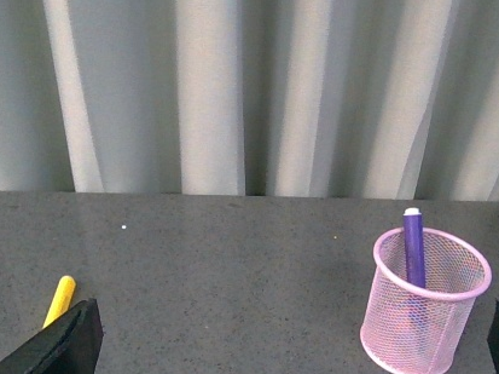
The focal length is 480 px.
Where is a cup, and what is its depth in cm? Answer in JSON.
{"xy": [429, 309], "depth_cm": 35.6}
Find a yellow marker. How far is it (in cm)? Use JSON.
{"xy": [58, 299], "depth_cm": 45.3}
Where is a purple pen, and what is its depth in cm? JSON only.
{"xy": [412, 247], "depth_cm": 40.2}
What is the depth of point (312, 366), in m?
0.408
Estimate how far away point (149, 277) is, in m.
0.504
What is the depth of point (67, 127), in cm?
61.7
